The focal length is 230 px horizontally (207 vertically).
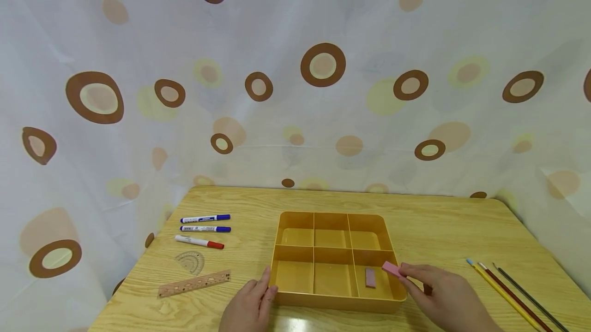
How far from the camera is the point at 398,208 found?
67.8cm

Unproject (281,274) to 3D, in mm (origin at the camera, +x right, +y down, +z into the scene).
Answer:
(-20, 278, 534)

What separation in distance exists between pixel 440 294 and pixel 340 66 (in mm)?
504

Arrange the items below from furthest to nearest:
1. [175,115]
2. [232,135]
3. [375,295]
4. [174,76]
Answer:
1. [232,135]
2. [175,115]
3. [174,76]
4. [375,295]

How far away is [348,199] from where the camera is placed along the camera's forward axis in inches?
28.33

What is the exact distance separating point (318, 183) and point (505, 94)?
0.515 meters

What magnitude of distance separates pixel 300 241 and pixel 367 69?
495mm

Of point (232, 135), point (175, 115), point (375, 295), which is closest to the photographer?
point (375, 295)

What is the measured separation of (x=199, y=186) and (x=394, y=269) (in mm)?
655

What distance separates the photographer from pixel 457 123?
566mm

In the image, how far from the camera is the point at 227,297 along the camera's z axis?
1.643 ft

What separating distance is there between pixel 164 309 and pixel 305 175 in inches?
20.00

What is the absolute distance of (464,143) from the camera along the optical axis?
596mm

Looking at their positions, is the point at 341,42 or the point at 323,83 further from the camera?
the point at 323,83

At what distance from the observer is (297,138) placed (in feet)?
2.126

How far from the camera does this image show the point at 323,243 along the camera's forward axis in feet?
1.938

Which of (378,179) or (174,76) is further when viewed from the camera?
(378,179)

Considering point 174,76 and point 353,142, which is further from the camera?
point 353,142

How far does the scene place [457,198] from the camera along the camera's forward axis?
699 mm

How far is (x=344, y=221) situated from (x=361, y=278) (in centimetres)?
14.0

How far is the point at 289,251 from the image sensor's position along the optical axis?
0.567 meters

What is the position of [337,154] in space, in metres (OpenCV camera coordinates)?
(0.139, -0.040, 0.673)

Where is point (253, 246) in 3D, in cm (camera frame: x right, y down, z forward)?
(-9.6, 23.3, 60.1)
